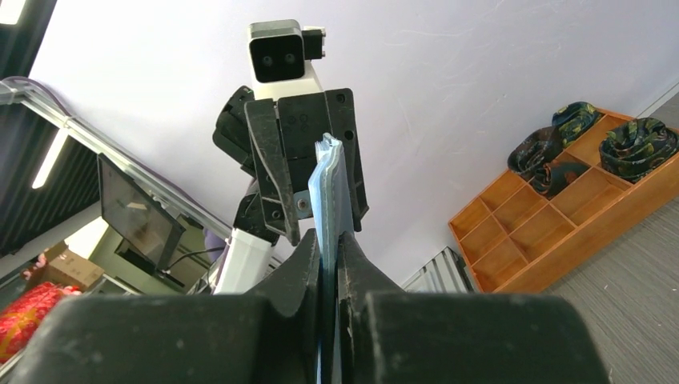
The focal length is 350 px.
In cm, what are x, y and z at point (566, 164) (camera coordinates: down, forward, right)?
(-5.2, 55.9, 37.7)

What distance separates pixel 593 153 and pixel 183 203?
78.6 centimetres

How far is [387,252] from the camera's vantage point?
2.682 feet

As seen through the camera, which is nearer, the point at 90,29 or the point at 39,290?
the point at 90,29

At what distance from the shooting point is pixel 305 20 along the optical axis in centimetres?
62.2

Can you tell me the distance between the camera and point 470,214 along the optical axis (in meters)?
0.737

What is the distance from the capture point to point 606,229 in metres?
0.471

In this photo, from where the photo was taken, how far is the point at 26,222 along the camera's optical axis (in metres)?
3.509

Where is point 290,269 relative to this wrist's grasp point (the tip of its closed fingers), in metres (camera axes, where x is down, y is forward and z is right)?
(0.003, -0.050, -0.010)

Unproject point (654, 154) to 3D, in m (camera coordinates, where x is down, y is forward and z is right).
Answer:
(-0.055, 0.441, 0.411)

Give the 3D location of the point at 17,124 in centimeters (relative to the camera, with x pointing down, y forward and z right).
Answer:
(-56.4, 268.2, -248.7)

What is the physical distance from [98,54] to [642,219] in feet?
3.105

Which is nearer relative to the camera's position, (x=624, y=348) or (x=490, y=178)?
(x=624, y=348)

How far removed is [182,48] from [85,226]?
4.395m

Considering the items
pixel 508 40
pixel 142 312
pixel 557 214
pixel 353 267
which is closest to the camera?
pixel 142 312

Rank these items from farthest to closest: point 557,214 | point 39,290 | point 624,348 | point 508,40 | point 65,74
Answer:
point 39,290 → point 65,74 → point 508,40 → point 557,214 → point 624,348

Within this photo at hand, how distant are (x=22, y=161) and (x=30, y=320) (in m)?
1.387

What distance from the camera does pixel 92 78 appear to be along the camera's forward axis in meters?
0.685

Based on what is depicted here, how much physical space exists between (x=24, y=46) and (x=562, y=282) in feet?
9.754

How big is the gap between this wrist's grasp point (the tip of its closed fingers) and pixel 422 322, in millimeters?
118

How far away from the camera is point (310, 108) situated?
0.272 metres

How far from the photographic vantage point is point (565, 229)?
0.549m

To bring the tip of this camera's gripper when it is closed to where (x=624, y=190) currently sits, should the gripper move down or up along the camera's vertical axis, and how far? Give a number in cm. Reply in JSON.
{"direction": "up", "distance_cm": 2.6}

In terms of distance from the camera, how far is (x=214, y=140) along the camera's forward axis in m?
0.370

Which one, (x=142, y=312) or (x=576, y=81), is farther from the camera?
(x=576, y=81)

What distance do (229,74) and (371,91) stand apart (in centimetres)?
27.5

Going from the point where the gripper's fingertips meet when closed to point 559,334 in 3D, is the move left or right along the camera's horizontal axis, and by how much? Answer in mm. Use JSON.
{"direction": "right", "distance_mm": 24}
